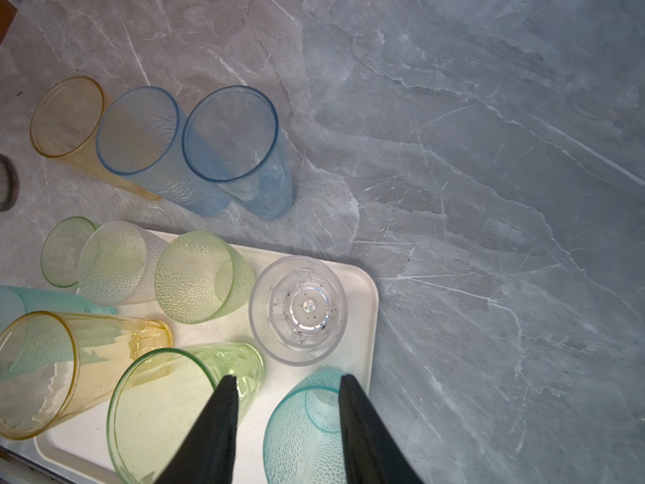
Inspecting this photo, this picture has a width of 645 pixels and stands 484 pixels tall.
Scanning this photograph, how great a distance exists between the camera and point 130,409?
184 mm

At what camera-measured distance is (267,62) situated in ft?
1.289

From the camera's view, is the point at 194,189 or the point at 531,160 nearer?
the point at 194,189

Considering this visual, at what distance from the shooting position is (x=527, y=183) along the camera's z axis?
329 mm

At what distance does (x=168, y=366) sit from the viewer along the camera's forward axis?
208 mm

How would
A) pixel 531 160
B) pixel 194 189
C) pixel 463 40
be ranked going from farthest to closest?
pixel 463 40 → pixel 531 160 → pixel 194 189

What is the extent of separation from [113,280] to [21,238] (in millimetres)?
299

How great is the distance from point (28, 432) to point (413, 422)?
12.63 inches

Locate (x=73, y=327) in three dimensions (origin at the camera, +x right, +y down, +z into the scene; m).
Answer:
(-0.192, 0.062, 0.190)

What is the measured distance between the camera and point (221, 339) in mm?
314

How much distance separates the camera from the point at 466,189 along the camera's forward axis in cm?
33.2

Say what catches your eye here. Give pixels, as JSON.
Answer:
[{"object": "small green glass", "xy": [59, 251]}, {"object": "frosted clear glass", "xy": [115, 264]}, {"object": "short clear glass", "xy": [298, 309]}, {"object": "teal dimpled glass", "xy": [304, 436]}, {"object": "pale green dimpled glass", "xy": [199, 276]}, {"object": "yellow glass", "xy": [36, 373]}]

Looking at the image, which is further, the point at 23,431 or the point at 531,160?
the point at 531,160

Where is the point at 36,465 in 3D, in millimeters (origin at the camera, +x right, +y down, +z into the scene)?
(-356, 261, 306)

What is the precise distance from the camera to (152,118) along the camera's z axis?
250 mm

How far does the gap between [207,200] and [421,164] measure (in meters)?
0.261

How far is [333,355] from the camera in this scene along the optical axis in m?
0.302

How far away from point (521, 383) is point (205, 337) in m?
0.333
